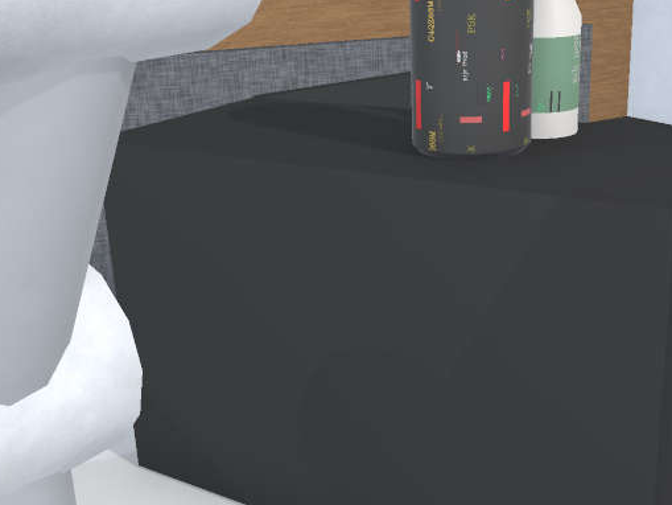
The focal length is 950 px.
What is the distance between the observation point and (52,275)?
0.35m

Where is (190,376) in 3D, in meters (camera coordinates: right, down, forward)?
(-0.094, 0.080, 0.614)

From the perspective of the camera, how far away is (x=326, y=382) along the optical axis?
1.799ft

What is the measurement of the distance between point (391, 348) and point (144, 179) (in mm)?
190

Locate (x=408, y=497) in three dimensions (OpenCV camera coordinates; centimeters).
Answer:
(4.1, 14.0, 53.8)

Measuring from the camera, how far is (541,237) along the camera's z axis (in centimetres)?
44.3

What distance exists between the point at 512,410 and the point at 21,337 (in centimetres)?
24.6

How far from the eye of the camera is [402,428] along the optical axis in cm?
52.6

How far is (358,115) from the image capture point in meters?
0.64

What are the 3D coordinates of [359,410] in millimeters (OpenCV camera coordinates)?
(14, 90, 540)

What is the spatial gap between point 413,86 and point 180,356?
235 mm

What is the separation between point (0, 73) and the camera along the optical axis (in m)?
0.27

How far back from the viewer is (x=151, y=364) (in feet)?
2.08

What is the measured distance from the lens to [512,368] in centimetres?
47.3

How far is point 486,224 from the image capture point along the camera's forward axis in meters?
0.46
